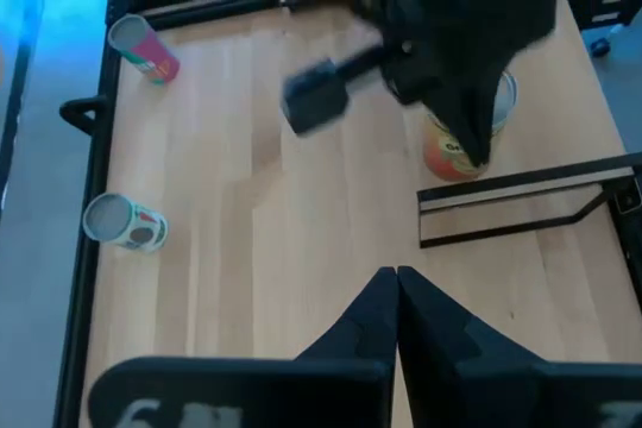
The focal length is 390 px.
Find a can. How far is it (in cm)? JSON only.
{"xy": [125, 225], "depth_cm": 49.1}
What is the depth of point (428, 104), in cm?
21.8
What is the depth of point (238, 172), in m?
0.581
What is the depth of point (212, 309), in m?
0.523
